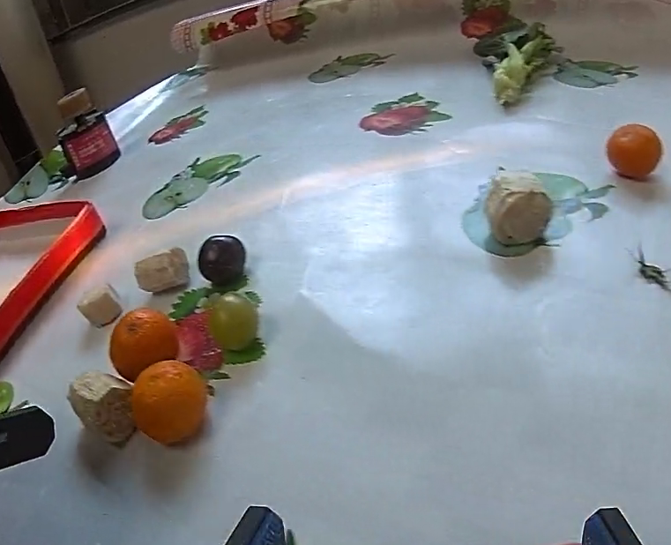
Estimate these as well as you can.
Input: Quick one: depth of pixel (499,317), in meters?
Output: 0.235 m
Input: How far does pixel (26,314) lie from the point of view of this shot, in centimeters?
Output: 33.8 cm
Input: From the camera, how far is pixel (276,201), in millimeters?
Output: 366 mm
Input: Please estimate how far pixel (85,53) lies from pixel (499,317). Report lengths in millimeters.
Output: 2239 mm
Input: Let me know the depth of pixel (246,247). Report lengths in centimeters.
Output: 33.2 cm
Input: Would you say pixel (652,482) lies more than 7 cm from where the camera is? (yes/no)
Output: yes
